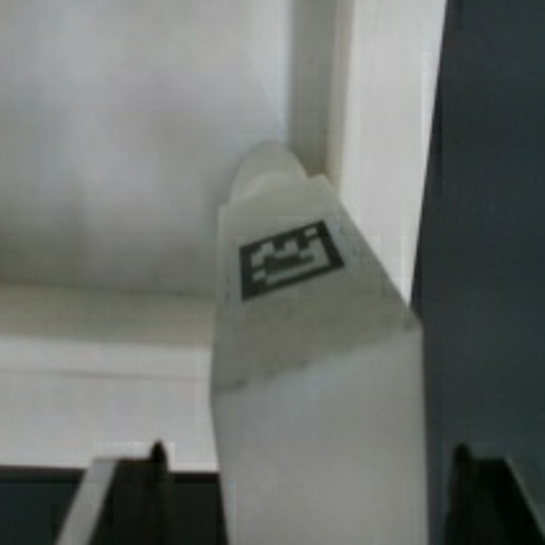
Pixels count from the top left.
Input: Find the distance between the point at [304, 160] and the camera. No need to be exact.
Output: Approximately 0.15 meters
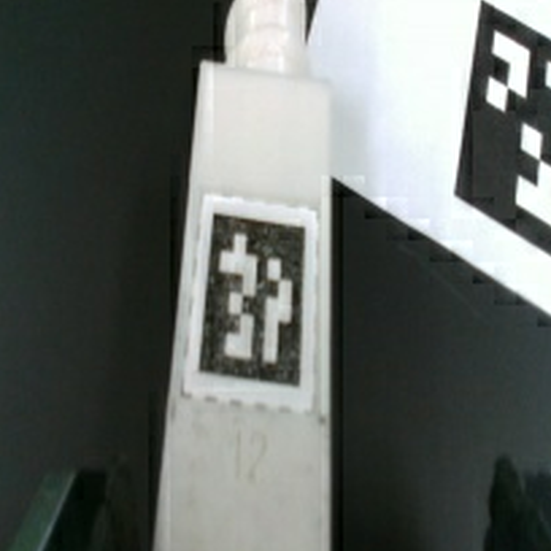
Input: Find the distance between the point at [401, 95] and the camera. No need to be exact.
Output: Approximately 0.14 meters
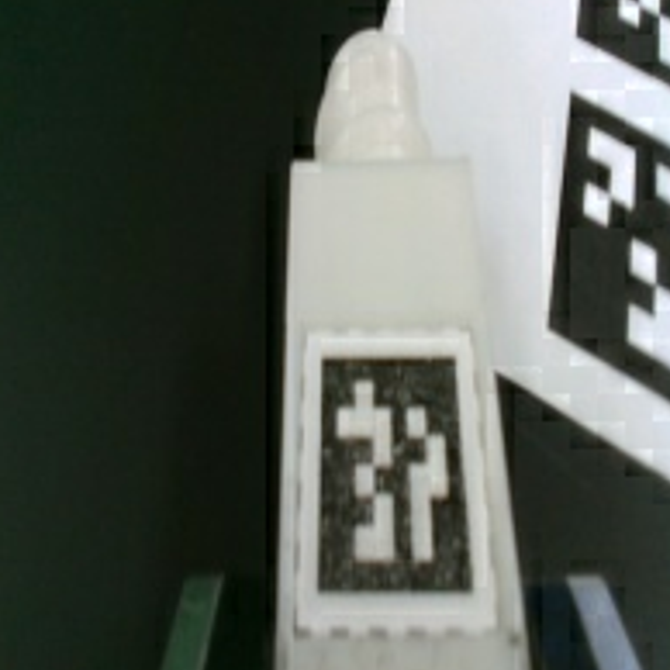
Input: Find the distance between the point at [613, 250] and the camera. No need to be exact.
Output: Approximately 0.13 meters
